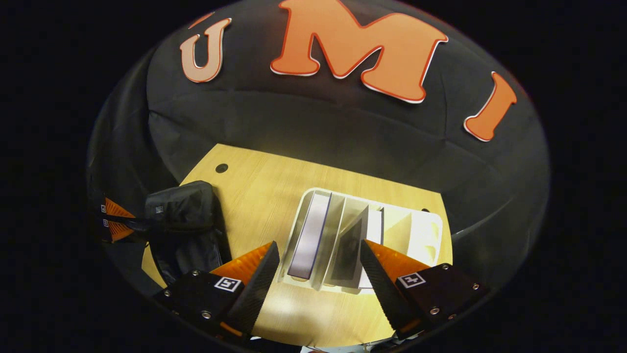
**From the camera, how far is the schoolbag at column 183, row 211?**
33.7 cm

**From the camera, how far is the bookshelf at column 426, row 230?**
27.5 cm

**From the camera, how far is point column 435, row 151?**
36.2 cm

